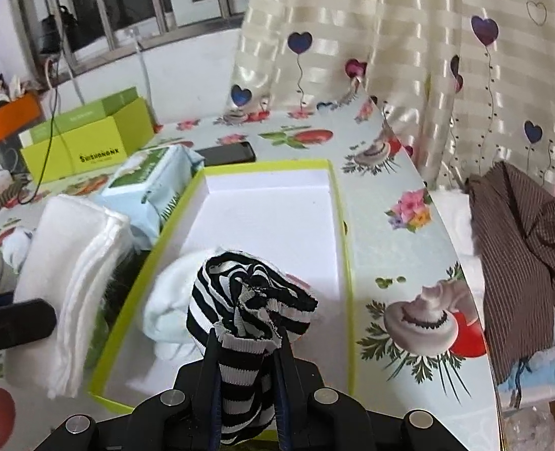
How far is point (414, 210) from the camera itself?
0.927 feet

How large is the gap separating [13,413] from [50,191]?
1.548ft

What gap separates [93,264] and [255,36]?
21.59 inches

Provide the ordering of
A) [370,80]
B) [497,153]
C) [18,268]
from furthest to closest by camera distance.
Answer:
1. [497,153]
2. [370,80]
3. [18,268]

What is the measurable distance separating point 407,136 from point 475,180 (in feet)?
0.556

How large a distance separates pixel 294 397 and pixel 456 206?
557mm

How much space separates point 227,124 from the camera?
2.004ft

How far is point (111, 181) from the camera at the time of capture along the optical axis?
0.302m

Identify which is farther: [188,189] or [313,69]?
[313,69]

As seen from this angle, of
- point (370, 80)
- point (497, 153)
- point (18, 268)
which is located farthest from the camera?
point (497, 153)

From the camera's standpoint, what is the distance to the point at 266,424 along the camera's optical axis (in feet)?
0.340

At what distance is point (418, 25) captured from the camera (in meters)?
0.459

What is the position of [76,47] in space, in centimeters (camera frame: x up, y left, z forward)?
(48.0, 49.3, 57.8)

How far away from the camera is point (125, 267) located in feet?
0.715

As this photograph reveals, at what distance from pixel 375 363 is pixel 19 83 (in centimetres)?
96.1

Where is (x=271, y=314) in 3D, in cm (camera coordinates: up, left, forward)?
(-3.5, 0.2, 11.8)

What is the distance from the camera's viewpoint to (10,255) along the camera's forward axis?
0.894ft

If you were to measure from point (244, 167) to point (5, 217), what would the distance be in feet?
1.656

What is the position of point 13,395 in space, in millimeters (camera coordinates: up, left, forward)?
(-138, 220, 160)

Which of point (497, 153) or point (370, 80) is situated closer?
point (370, 80)

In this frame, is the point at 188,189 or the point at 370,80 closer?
the point at 188,189

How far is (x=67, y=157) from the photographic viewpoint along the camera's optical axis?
1.668ft

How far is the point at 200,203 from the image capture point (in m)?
0.346
